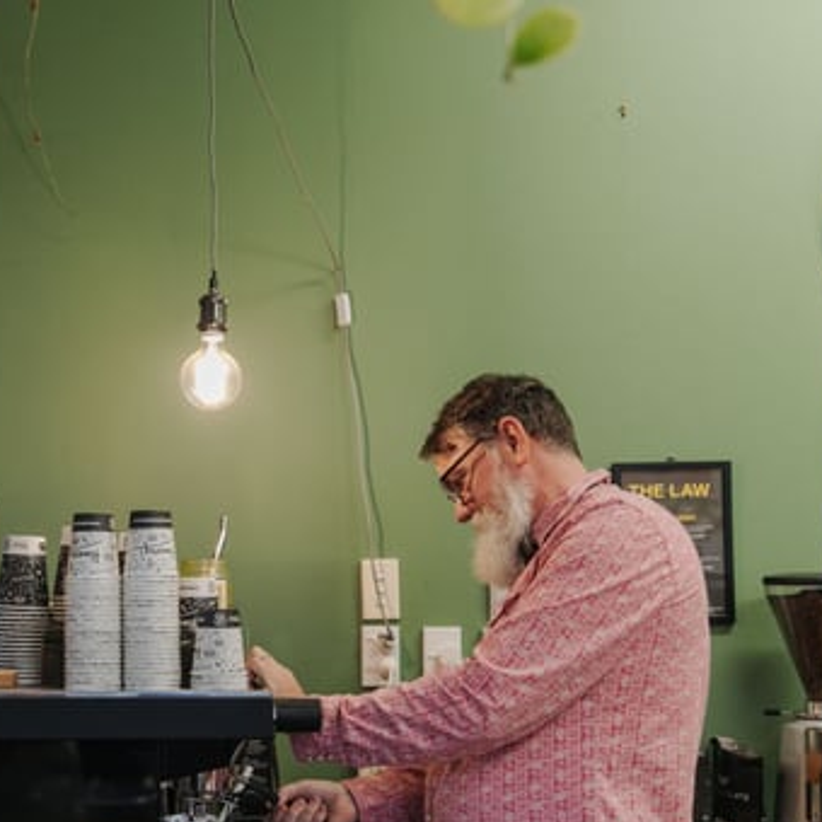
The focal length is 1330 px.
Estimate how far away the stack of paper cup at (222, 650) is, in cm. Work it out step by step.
Opposite edges: (219, 608), (219, 692)
Physical size ≈ 11.7 cm
Size in pixels = 692 - 608 = 84 px
Distance = focal length · physical size / size in pixels = 1330 · 11.7 / 84 = 185.2 cm
